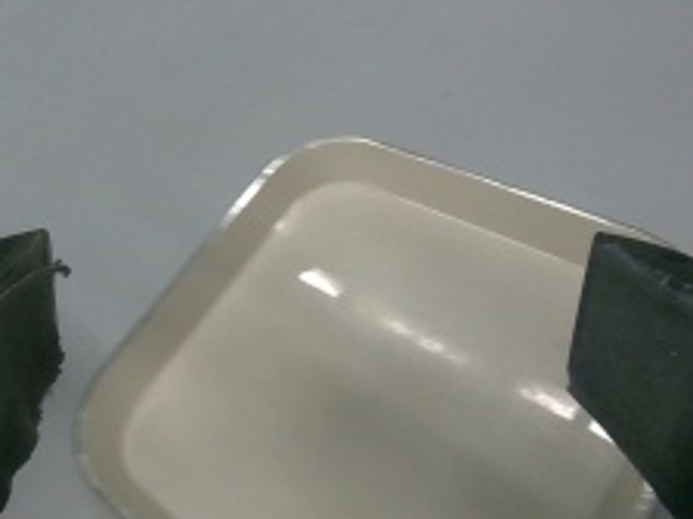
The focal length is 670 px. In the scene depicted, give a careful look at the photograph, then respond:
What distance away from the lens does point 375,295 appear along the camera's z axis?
0.23m

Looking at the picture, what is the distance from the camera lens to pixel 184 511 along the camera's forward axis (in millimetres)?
204

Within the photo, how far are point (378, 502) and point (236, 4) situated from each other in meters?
0.26

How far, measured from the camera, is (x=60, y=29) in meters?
0.38

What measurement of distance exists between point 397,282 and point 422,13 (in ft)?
0.47

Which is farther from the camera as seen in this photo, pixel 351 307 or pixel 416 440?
pixel 351 307

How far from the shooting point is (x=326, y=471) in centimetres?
20.3

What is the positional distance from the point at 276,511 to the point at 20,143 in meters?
0.23

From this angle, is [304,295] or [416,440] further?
[304,295]

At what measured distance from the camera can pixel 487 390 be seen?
208 mm

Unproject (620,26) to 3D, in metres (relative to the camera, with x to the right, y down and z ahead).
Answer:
(0.107, -0.093, 0.280)

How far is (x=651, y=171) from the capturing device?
0.788 feet

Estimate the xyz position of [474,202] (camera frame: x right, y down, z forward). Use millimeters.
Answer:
(42, -19, 233)

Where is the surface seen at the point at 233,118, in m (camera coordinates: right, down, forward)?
(-0.051, -0.064, 0.299)

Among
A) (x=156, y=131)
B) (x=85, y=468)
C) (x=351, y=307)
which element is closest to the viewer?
(x=85, y=468)

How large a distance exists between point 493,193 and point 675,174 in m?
0.06

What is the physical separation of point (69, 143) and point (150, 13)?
97 millimetres

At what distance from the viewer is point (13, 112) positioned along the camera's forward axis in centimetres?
34.0

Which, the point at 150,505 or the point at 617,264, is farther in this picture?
the point at 150,505

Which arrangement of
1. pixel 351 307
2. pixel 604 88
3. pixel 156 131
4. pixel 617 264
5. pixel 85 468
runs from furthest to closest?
pixel 156 131 → pixel 604 88 → pixel 351 307 → pixel 85 468 → pixel 617 264

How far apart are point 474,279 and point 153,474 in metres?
0.12

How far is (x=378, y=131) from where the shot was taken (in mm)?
276

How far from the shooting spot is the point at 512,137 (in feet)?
0.85
